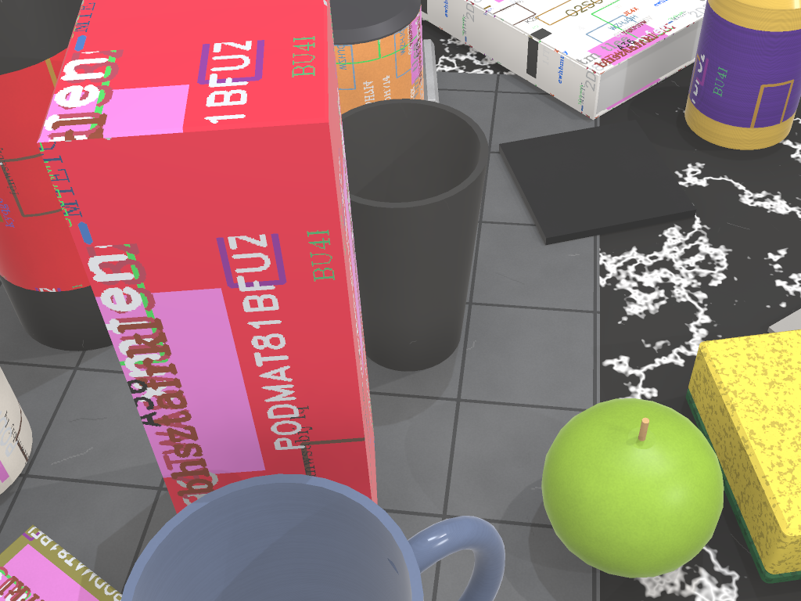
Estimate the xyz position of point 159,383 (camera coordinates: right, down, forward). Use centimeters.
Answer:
(-6.9, 2.4, 28.4)

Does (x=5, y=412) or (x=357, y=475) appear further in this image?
(x=5, y=412)

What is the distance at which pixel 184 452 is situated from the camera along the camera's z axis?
1.013 feet

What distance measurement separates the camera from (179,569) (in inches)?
11.37

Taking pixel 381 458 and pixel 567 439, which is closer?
pixel 567 439

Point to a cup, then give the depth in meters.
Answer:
(413, 236), 0.381 meters

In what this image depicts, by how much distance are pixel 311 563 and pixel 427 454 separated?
0.359ft

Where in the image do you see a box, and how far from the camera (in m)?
(219, 233), 0.245 m

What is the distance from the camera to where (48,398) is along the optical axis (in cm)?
44.9

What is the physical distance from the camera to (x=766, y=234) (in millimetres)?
505

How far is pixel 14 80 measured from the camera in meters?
0.36

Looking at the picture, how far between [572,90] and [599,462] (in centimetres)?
29.6

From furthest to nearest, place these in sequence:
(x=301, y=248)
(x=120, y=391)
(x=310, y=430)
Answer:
(x=120, y=391) > (x=310, y=430) > (x=301, y=248)

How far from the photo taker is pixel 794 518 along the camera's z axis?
1.149 ft

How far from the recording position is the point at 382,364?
0.45 metres

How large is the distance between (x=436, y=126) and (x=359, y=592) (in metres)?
0.19

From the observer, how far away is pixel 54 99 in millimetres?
233

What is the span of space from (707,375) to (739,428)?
3.1 cm

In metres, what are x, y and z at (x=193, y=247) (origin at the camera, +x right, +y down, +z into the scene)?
(-0.052, -0.013, 0.248)
